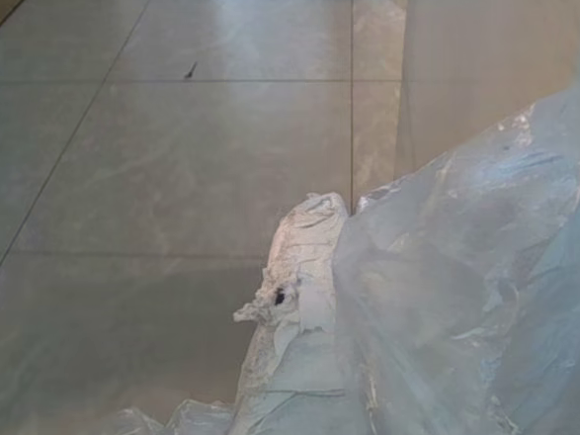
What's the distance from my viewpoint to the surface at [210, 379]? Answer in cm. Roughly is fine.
91 cm
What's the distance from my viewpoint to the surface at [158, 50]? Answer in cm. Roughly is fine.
171 cm
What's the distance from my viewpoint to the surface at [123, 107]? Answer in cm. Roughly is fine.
150 cm
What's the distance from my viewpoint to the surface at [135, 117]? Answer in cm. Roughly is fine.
146 cm
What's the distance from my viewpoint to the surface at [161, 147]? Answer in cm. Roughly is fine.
136 cm
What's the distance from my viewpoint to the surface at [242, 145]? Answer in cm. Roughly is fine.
136 cm
